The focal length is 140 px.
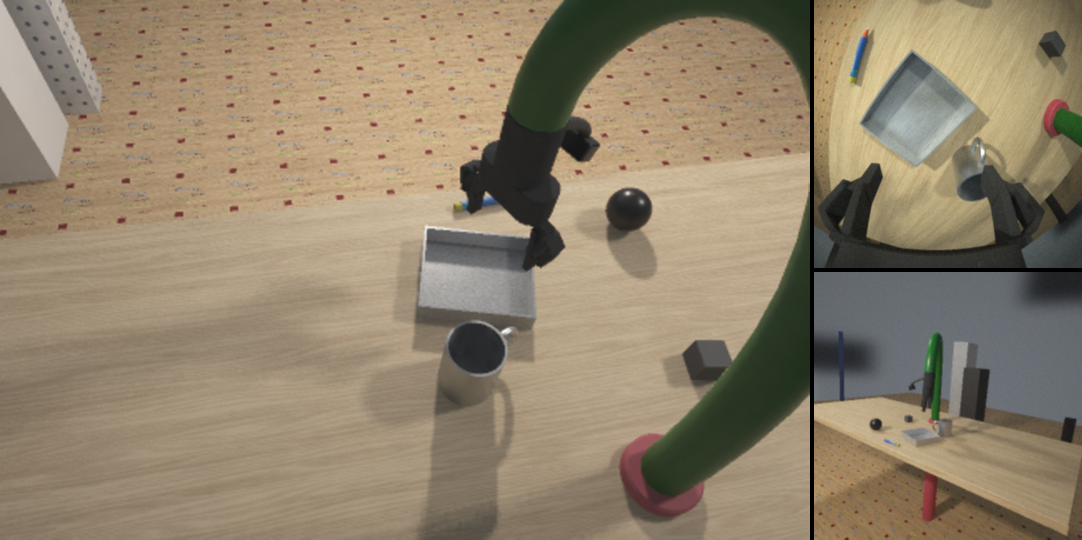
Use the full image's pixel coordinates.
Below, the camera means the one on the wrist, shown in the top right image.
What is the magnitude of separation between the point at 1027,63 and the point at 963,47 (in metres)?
0.134

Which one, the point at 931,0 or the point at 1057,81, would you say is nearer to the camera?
the point at 931,0

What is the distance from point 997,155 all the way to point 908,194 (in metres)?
0.243

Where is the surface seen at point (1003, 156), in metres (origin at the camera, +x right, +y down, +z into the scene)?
(0.130, 0.052, 0.300)

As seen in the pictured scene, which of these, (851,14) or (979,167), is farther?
(851,14)

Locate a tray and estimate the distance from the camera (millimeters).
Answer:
(916, 109), 236 millimeters

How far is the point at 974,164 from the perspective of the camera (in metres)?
0.219

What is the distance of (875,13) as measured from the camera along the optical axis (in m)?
0.153

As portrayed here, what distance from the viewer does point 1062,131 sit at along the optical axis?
231 millimetres

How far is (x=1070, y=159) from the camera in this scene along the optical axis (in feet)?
1.136

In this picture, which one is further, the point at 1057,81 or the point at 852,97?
the point at 1057,81

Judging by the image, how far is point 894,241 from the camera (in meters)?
0.464

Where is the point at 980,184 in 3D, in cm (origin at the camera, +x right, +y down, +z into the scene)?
(6.7, 10.1, 25.8)

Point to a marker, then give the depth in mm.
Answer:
[859, 56], 175 mm

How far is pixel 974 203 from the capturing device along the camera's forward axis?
36.1 centimetres

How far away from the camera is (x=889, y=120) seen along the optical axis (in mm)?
238

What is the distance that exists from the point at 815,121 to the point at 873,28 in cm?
132.6

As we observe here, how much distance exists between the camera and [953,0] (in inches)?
6.33

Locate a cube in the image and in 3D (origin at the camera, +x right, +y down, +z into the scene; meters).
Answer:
[1053, 44], at (0.205, -0.166, 0.167)

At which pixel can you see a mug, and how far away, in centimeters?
[969, 168], 21.4 centimeters

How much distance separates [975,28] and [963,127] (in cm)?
18.7
